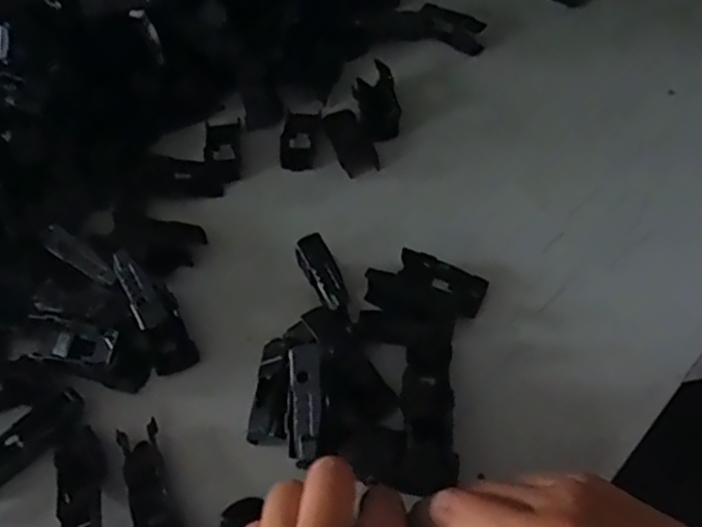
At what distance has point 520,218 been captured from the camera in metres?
0.43

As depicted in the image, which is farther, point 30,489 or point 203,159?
point 203,159

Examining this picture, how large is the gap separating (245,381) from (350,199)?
141 mm

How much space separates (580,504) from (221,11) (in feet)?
1.31

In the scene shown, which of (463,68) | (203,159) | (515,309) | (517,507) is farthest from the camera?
(463,68)

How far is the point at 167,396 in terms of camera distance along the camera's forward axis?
36.5 centimetres

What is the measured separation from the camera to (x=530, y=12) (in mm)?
579

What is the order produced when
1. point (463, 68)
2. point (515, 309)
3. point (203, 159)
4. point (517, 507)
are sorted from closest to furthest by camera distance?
point (517, 507)
point (515, 309)
point (203, 159)
point (463, 68)

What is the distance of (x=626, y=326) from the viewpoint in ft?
1.25

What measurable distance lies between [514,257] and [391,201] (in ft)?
0.28

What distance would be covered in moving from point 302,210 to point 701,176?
26.3cm

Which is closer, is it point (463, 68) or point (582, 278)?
point (582, 278)

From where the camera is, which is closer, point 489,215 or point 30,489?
point 30,489

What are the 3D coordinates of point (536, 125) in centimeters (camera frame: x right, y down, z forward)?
(12.5, -9.3, 46.4)

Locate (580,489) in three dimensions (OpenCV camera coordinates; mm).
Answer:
(88, 86, 263)

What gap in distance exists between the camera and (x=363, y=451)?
12.83 inches

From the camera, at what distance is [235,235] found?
0.42 m

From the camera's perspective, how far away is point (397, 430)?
330 millimetres

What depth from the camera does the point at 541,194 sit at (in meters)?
0.43

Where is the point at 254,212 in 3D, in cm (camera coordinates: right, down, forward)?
(-6.1, -3.2, 43.6)

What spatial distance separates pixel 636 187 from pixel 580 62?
0.12 metres

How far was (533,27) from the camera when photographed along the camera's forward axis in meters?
0.56

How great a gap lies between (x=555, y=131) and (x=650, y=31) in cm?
16.9
